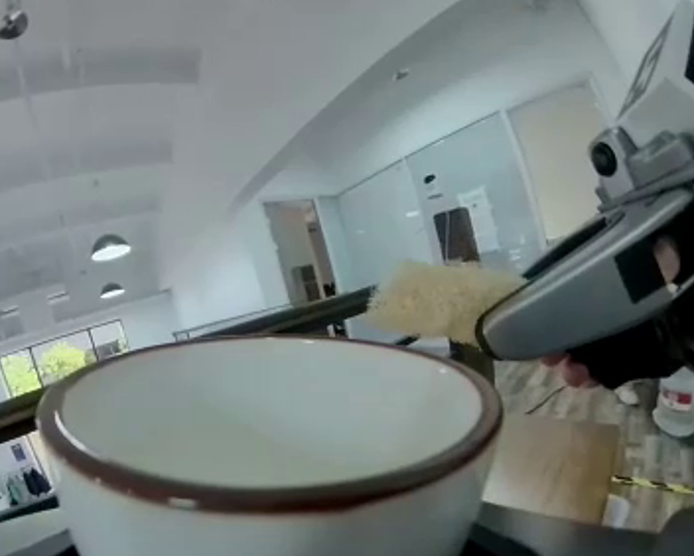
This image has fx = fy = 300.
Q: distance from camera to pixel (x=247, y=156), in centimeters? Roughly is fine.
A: It's roughly 262 cm from the lens.
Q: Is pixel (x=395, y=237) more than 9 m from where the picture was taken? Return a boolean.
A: False
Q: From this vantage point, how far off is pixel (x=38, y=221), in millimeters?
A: Looks like 2810 mm.
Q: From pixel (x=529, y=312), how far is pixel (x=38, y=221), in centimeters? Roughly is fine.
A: Estimated: 506 cm.
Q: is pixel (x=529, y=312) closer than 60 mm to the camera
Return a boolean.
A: False
